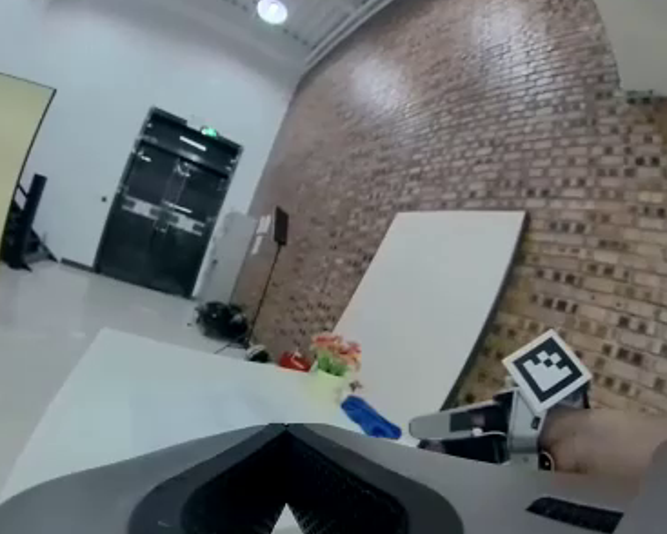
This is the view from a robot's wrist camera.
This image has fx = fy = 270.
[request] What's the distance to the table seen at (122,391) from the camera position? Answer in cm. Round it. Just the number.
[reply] 39
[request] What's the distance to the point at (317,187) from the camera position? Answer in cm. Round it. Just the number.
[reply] 326
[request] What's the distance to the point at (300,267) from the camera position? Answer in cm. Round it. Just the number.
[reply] 294
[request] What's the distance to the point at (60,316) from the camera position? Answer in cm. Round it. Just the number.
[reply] 181
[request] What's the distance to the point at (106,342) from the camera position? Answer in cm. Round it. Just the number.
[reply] 52
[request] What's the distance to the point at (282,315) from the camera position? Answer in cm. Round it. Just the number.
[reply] 291
